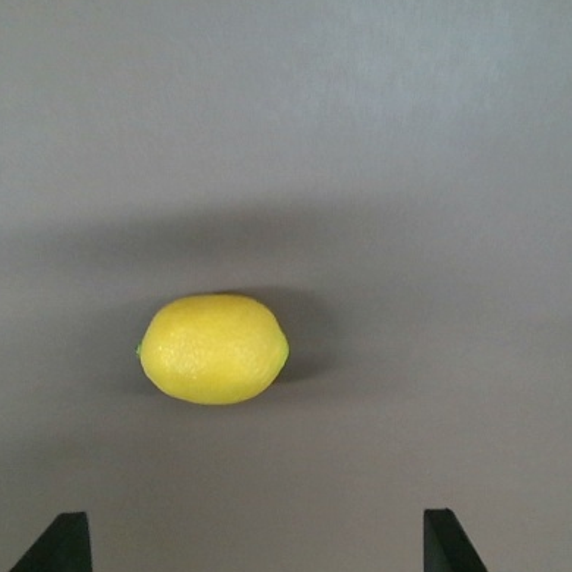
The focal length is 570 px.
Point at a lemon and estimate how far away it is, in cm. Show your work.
Location: (214, 348)
Opposite edges: (137, 349), (289, 349)
Size in pixels = 289 - 137 = 152 px
Real size ≈ 8.9 cm
Depth = focal length * real size / size in pixels = 570 * 8.9 / 152 = 33.4 cm
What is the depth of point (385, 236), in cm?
34.6
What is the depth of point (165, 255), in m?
0.356
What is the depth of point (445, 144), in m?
0.329
